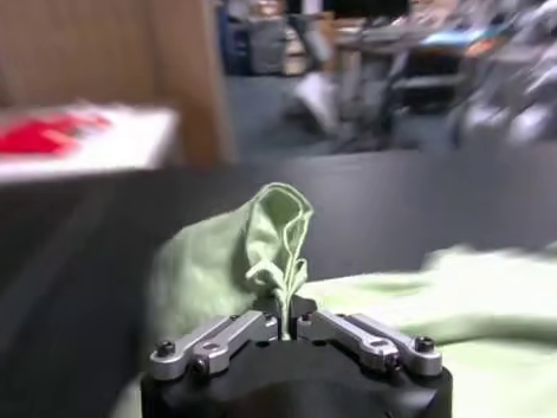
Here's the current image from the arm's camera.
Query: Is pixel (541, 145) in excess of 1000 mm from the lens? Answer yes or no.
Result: No.
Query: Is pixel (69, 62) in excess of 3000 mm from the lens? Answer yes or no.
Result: No.
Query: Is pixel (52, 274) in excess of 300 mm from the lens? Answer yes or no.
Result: Yes.
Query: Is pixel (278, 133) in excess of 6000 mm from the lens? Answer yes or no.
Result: No.
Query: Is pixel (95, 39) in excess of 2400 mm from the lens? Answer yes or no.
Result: No.
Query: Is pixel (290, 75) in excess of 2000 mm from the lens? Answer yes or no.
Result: Yes.
